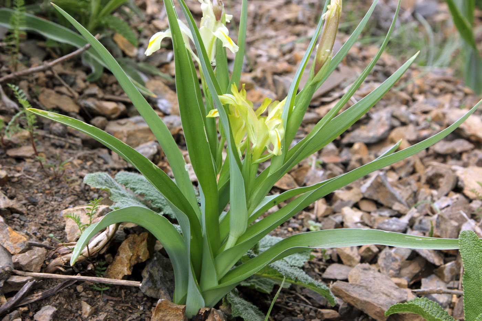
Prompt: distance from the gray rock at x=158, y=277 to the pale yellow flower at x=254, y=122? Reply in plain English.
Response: Straight line: 17.9 cm.

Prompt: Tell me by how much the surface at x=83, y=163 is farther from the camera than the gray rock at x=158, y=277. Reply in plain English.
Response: Around 14.8 cm deeper.

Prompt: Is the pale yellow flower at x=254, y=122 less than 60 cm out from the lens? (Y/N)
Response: Y

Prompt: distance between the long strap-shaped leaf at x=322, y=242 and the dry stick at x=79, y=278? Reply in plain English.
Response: Close to 20.7 cm.

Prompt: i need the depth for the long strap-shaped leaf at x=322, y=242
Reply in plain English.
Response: The depth is 42.7 cm.

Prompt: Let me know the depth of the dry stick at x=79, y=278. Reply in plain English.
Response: 44.6 cm from the camera.

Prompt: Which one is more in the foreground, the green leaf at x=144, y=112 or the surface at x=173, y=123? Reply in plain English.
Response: The green leaf at x=144, y=112 is nearer.

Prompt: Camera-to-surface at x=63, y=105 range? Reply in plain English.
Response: Close to 68.7 cm.

